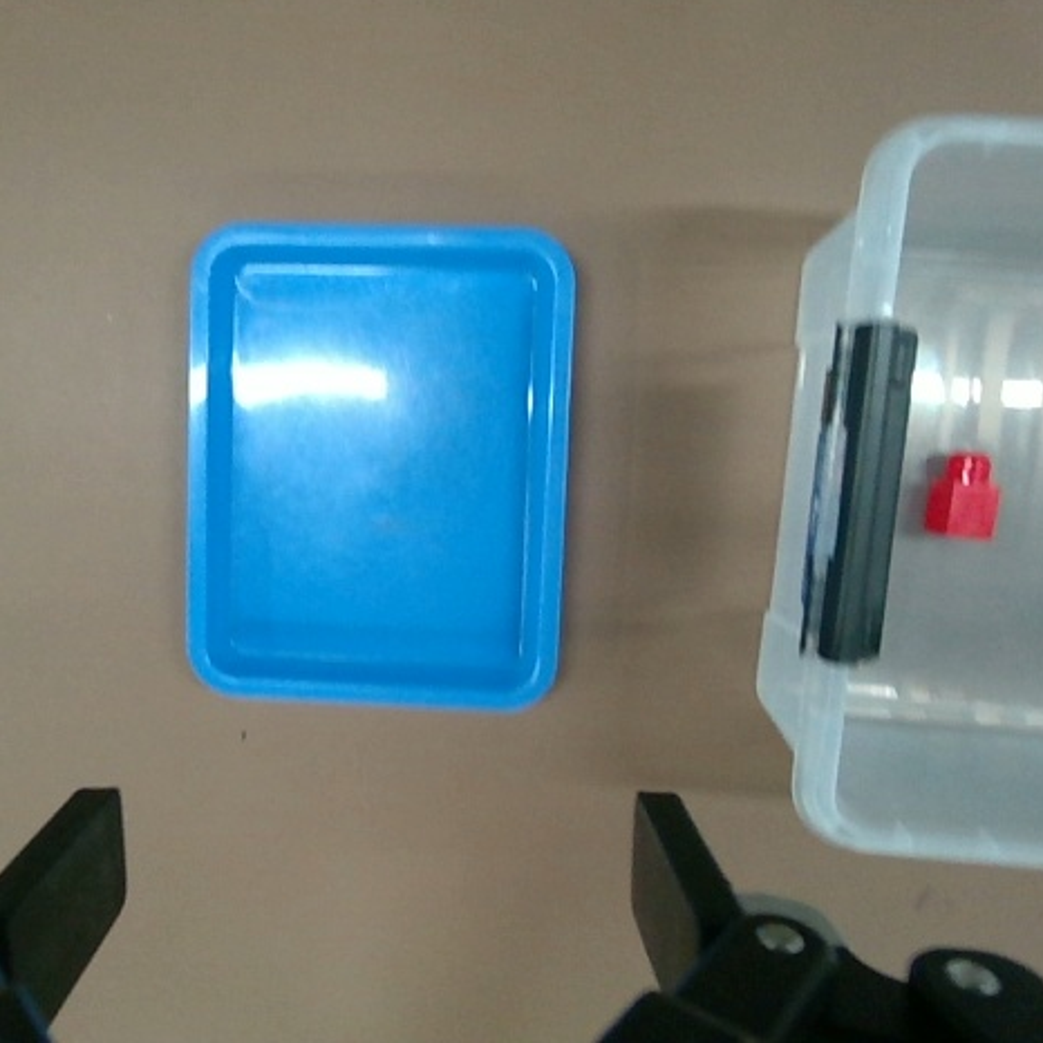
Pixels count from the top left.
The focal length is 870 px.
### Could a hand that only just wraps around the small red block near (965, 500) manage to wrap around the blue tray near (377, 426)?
no

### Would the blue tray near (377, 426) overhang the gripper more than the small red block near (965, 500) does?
yes

